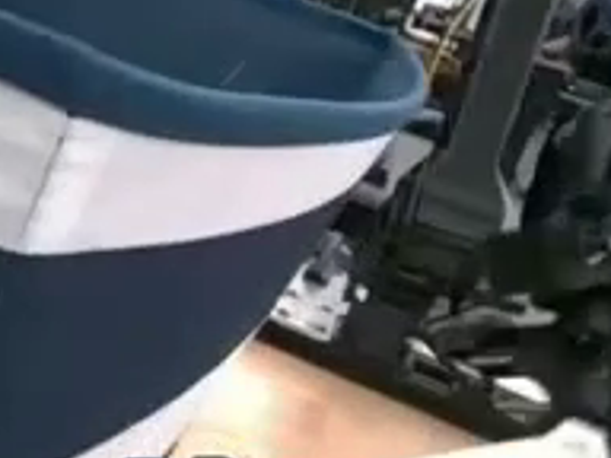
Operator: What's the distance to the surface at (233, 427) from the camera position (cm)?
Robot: 67
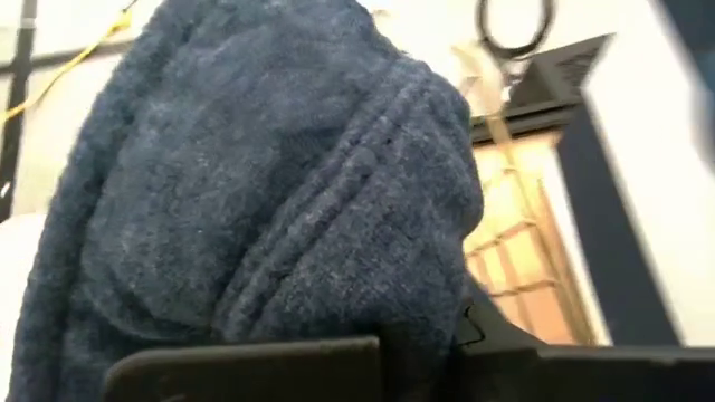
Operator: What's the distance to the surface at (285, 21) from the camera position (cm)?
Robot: 8
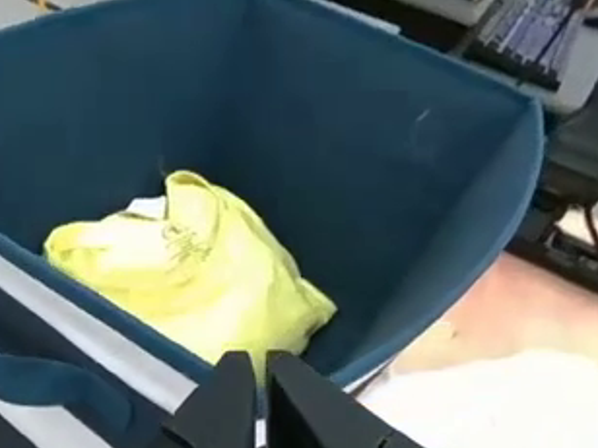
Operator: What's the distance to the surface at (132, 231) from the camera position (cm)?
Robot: 49
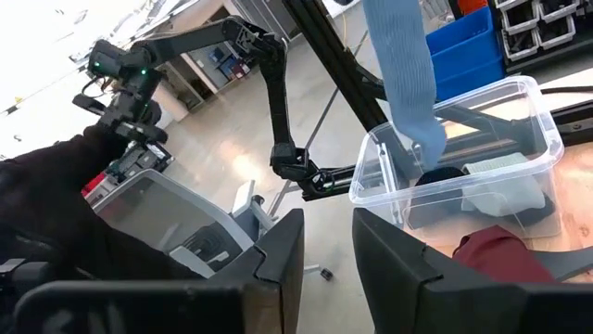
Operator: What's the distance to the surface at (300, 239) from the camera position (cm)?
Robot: 8
